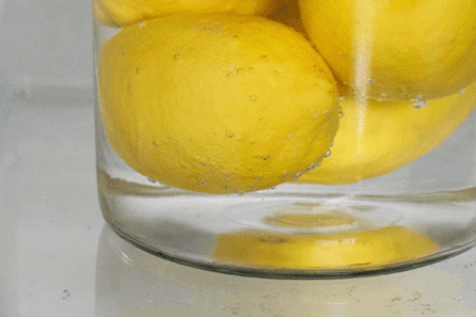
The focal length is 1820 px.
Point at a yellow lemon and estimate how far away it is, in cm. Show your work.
Position in the image: (216, 100)
Edge pixels: (98, 85), (337, 117)
Apparent span = √((337 − 98)² + (117 − 85)²) = 241 px
Physical span ≈ 8.2 cm
Distance from the camera = focal length × physical span / apparent span = 1820 × 8.2 / 241 = 61.9 cm
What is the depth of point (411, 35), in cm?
62.0
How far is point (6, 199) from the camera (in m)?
0.72
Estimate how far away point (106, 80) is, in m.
0.66
